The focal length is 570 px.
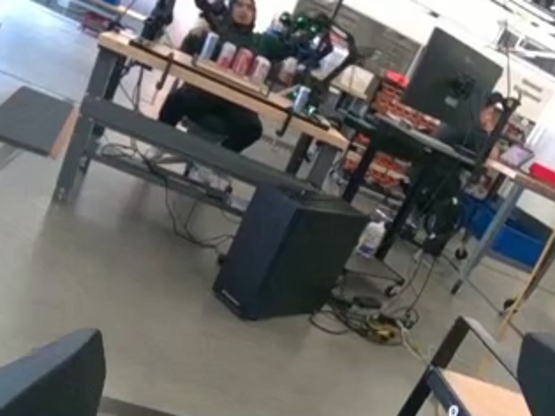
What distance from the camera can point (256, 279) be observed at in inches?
96.90

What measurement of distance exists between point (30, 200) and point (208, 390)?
1425 mm

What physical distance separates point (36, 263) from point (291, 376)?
1.13m

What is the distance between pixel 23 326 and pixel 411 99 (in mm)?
2216

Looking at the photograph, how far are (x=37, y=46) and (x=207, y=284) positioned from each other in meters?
3.18

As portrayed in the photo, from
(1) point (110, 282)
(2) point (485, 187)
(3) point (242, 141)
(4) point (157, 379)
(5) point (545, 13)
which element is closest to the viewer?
(4) point (157, 379)

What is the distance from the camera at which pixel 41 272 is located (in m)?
2.21

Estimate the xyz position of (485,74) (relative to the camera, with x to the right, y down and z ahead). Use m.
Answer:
(1.131, -0.718, 3.207)

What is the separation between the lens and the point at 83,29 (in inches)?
192.97

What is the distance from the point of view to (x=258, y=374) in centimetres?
218.9

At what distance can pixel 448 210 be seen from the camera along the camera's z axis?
356.9 cm

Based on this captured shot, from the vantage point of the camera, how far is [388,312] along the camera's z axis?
314.7cm

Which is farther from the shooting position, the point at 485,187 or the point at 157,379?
the point at 485,187

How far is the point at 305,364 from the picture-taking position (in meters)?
2.42

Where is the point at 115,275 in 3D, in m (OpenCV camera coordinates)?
(-0.703, 0.296, 2.437)

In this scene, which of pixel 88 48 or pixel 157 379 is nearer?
pixel 157 379

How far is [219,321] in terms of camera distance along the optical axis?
2456 mm

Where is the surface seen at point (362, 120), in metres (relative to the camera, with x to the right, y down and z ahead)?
(0.439, -0.449, 3.051)

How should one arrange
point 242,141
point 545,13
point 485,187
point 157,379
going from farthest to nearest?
point 545,13 → point 485,187 → point 242,141 → point 157,379

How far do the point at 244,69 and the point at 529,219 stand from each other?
2.68 m

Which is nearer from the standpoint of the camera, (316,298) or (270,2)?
(316,298)

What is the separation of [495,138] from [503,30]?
78.80 inches

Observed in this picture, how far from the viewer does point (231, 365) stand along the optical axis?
217.0cm
